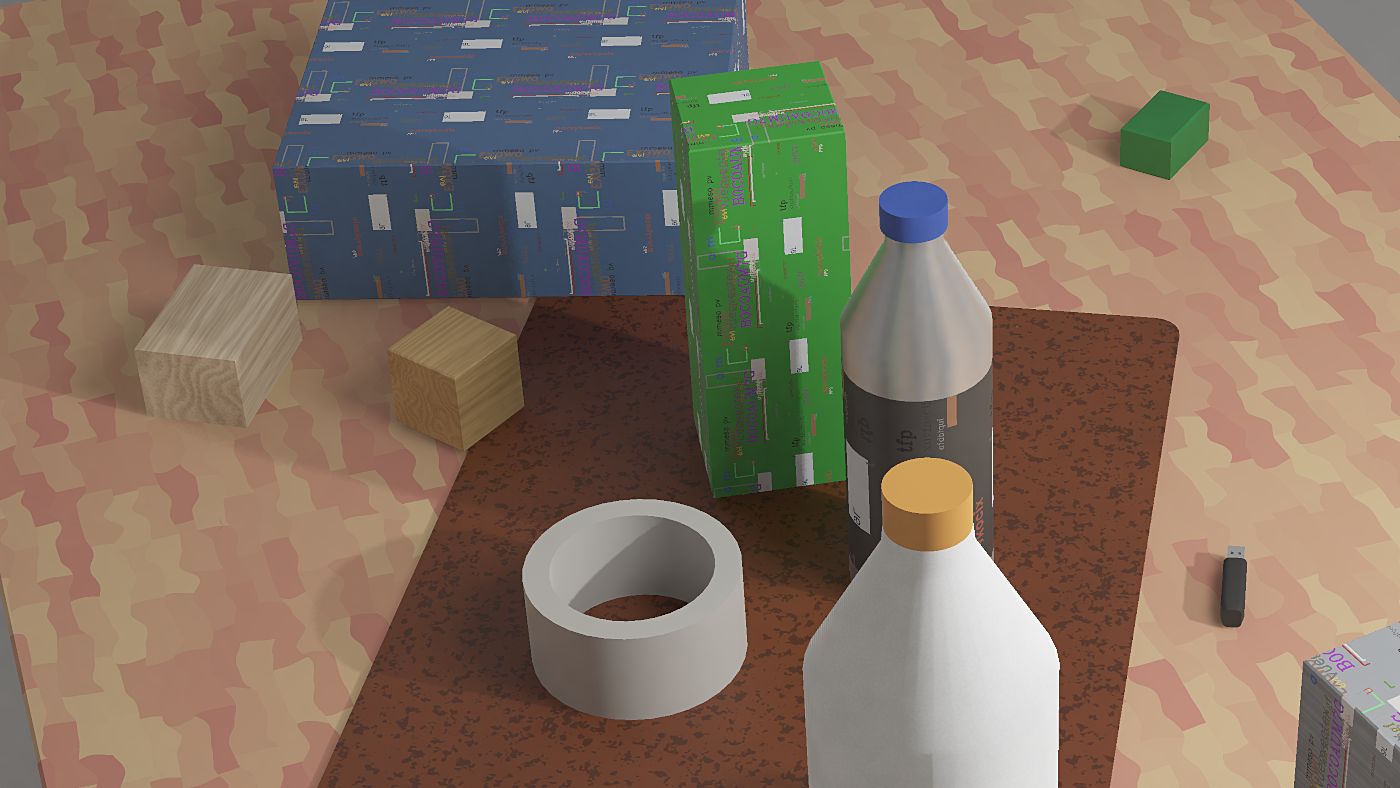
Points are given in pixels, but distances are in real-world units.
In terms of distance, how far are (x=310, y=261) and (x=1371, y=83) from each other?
630 millimetres

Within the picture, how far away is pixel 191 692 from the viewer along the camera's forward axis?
142.7 centimetres

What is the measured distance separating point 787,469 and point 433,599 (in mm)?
186

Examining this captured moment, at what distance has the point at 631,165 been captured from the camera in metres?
1.62

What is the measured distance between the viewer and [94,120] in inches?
73.12

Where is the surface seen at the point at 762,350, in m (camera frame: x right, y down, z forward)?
(0.030, -0.021, 1.470)

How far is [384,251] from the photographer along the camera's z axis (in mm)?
1659

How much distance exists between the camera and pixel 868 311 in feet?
4.45

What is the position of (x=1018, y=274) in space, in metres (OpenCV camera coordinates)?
(0.172, -0.065, 1.665)

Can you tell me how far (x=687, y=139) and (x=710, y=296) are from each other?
0.08 m

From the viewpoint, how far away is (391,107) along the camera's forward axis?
1.68m

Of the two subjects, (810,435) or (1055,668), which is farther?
(810,435)

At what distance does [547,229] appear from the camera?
164.4cm

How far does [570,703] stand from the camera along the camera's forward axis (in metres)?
1.40

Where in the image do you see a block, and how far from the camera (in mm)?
(1164,134), 1721 mm

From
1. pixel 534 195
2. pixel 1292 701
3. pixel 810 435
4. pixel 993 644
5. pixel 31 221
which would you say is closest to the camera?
pixel 993 644

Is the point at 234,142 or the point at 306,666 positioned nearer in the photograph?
the point at 306,666

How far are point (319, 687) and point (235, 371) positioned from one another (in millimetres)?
217
